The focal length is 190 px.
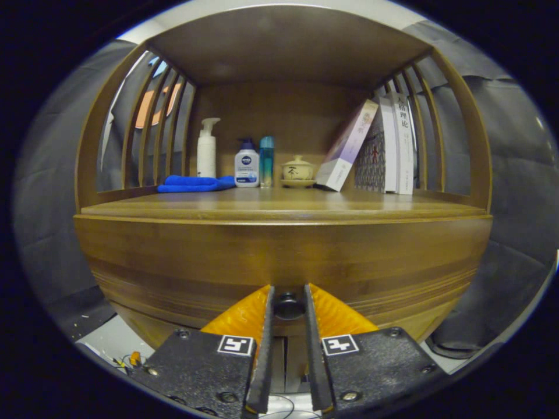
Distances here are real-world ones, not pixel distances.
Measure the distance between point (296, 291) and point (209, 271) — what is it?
0.076 m

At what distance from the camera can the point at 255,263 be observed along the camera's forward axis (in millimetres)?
140

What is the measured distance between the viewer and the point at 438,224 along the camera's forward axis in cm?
13.1

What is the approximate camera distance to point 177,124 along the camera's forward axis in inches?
15.71

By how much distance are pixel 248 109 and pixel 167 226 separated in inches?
18.04

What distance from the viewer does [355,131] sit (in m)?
0.310

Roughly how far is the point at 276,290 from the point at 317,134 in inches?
17.96

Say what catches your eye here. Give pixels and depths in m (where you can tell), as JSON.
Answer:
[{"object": "white pump bottle", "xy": [207, 148], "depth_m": 0.392}, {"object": "small drawer knob", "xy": [289, 305], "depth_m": 0.124}, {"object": "little cream lidded cup", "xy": [297, 170], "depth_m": 0.403}, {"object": "folded blue cloth", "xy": [194, 184], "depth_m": 0.344}, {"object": "thin teal bottle", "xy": [266, 158], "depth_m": 0.447}, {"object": "smooth wooden countertop", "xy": [285, 205]}]

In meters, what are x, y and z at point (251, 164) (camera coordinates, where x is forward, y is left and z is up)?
(0.443, 0.070, 0.124)

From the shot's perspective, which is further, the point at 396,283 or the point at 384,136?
the point at 384,136

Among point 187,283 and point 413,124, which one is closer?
point 187,283

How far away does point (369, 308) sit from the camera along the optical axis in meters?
0.148

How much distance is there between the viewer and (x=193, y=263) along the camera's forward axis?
140mm

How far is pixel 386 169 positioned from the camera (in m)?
0.315

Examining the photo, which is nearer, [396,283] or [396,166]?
[396,283]

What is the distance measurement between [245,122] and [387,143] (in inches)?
14.28

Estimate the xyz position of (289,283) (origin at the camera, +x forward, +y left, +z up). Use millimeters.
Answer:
(143, -7, -70)

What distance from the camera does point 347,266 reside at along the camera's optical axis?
0.140 metres
